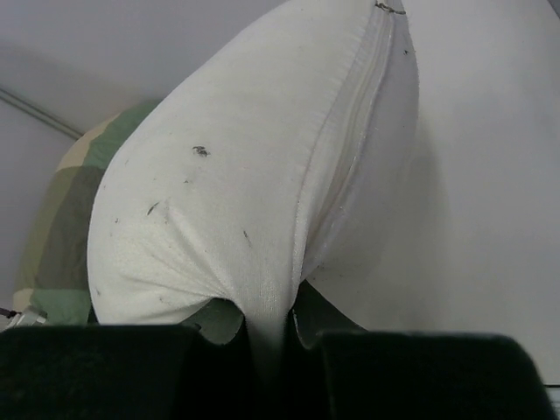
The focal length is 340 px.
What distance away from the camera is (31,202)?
0.945 metres

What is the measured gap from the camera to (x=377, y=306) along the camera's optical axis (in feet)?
1.402

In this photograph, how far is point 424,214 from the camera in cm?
44.1

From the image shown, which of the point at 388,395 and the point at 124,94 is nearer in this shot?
the point at 388,395

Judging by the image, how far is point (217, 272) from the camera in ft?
0.335

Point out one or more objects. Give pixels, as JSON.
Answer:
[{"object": "white pillow fabric", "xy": [262, 201]}]

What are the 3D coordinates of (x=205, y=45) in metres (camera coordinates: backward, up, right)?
(-0.806, 0.409, -0.173)

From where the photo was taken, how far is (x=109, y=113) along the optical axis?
1.008m

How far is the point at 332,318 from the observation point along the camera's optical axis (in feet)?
0.288

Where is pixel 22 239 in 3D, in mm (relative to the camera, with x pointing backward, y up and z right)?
(-906, -64, -688)

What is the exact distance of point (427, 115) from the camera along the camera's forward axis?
50.6 cm

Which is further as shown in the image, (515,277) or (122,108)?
(122,108)

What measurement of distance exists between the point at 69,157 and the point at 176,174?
96.0cm

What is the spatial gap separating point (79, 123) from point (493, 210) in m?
1.131

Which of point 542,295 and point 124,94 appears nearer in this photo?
point 542,295

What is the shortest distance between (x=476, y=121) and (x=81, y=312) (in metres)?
0.780

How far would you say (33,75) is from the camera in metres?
0.891

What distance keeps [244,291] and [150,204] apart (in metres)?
0.048
